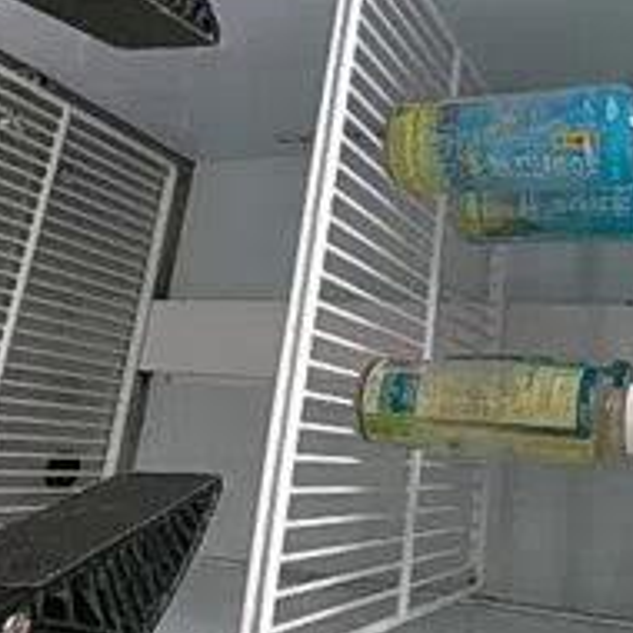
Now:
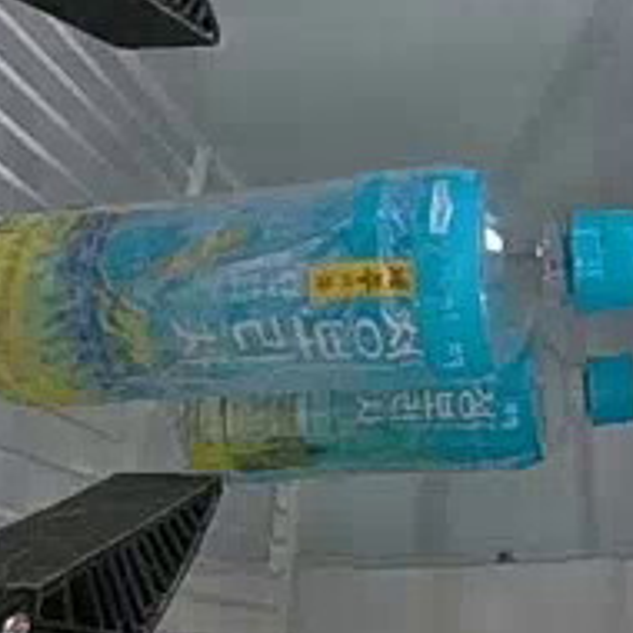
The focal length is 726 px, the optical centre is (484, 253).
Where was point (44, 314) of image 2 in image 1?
[431, 151]
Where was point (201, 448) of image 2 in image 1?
[466, 224]
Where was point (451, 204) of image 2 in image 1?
[616, 106]
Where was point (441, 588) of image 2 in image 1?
[591, 315]
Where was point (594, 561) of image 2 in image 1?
out of view
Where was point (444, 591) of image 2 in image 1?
[593, 317]
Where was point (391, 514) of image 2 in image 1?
[561, 275]
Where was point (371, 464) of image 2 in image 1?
[561, 234]
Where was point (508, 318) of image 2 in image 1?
out of view
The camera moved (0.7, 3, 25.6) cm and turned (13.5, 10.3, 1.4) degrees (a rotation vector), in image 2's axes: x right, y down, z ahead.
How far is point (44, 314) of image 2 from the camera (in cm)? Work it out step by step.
In image 1: (431, 151)
Lens distortion: small
With the camera's turn undone = (431, 151) rotated by (-13.5, -10.3, -1.4) degrees = (296, 326)
Disparity in x = 296 − 44 = 252 px
Pixels from centre = 296 − 484 = -188 px
Depth = (focal length × move right − pixels from centre × move ahead) / disparity = (726 × 0.7 − (-188) × 25.6) / 252 = (508.2 − (-4812.8)) / 252 = 5321 / 252 = 21.1 cm
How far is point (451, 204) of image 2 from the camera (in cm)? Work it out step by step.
In image 1: (616, 106)
Lens distortion: small
With the camera's turn undone = (616, 106) rotated by (-13.5, -10.3, -1.4) degrees = (481, 279)
Disparity in y = 279 − 204 = 75 px
Pixels from centre = 279 − 253 = 26 px
Depth = (focal length × move down − pixels from centre × move ahead) / disparity = (726 × 3 − 26 × 25.6) / 75 = (2178 − 665.6) / 75 = 1512.4 / 75 = 20.2 cm
